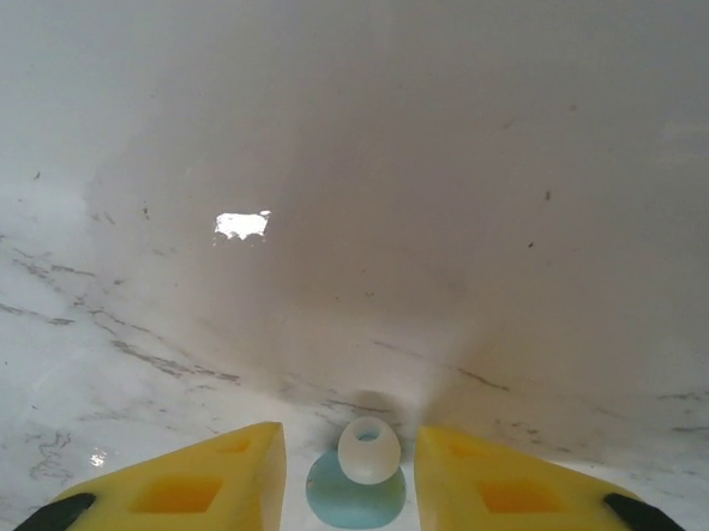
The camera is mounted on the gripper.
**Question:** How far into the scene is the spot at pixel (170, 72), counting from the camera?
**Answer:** 6.4 cm.

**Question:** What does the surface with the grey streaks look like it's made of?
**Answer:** White marble or a marble-look material

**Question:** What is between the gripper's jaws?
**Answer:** A rounded pale teal object with a white top

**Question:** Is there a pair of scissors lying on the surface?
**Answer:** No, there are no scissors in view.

